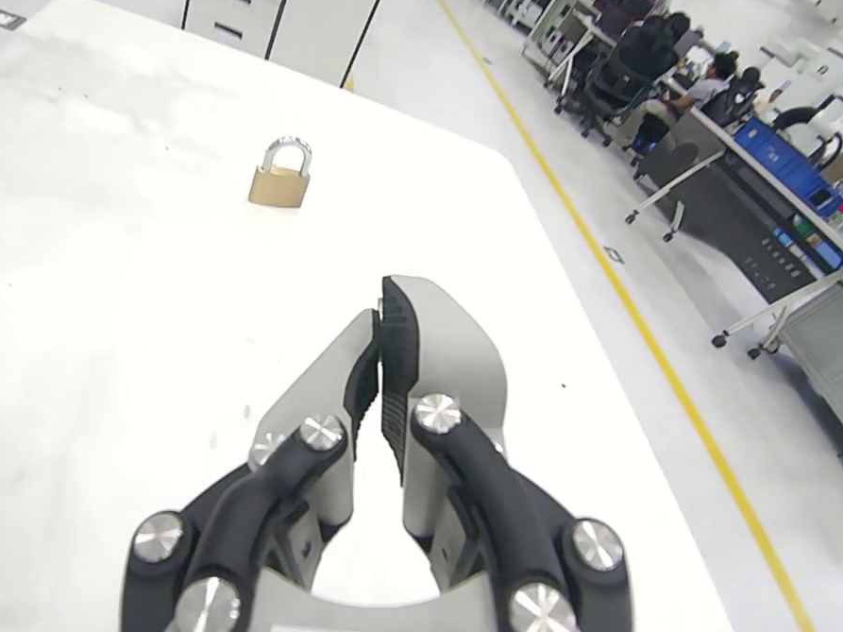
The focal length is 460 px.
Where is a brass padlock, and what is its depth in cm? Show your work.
Pixel: (275, 185)
Endpoints: (258, 166), (309, 178)
Span in pixels = √((309 − 258)² + (178 − 166)²) = 52 px
Real span ≈ 4.1 cm
Depth = focal length × real span / span in pixels = 460 × 4.1 / 52 = 36.3 cm
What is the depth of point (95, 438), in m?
0.210
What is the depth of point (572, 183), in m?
2.757
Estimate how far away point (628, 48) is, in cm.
323.6
